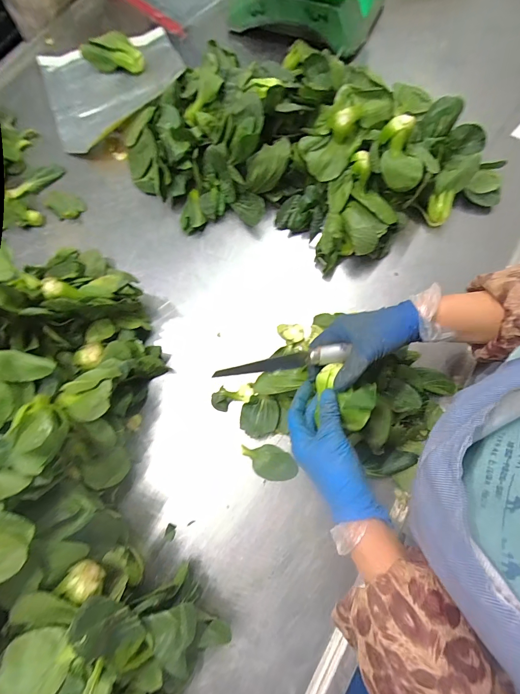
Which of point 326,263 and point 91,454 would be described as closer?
point 91,454

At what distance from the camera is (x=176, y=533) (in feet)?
1.376

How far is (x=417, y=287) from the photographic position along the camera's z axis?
0.509 metres

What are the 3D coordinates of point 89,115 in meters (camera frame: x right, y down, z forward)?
(-0.334, -0.454, 0.632)

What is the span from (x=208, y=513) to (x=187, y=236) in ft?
1.398

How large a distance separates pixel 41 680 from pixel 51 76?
93.9 cm

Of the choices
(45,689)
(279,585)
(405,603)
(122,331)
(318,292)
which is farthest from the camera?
(318,292)

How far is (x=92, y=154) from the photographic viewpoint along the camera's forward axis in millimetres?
601

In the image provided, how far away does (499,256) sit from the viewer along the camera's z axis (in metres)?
0.505

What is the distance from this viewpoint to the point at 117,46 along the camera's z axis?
0.614 meters

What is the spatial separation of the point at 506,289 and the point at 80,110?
79.5 cm

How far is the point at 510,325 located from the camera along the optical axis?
0.323 metres

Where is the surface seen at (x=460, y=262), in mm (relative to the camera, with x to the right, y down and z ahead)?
(321, -136, 515)

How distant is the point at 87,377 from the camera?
40.0 cm

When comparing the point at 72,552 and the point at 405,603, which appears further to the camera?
the point at 72,552

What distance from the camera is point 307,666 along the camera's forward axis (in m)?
0.369

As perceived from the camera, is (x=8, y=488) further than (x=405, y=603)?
Yes

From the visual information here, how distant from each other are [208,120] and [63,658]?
70.2cm

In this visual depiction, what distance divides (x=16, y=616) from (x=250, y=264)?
19.34 inches

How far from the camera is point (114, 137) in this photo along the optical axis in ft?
2.034

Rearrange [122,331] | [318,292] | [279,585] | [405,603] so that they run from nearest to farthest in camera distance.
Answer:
[405,603]
[279,585]
[122,331]
[318,292]

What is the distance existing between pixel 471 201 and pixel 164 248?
51.3 cm

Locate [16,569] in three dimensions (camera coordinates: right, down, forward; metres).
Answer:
(-0.203, 0.185, 0.269)
